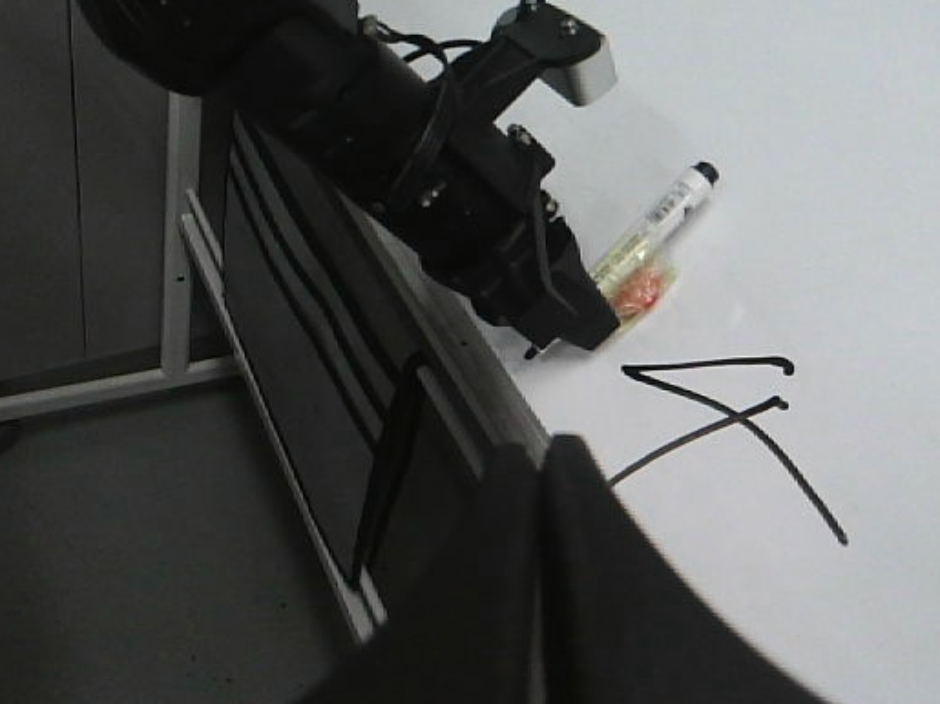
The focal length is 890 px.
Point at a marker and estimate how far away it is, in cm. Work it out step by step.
Position in the image: (628, 256)
Edge pixels: (599, 286), (711, 166)
Apparent span = sqrt((711 - 599)^2 + (286 - 166)^2) = 164 px
Actual span ≈ 7.9 cm
Depth = focal length * actual span / apparent span = 890 * 7.9 / 164 = 42.9 cm
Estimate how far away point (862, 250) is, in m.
0.406
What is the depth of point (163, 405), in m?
1.356
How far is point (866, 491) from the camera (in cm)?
36.1
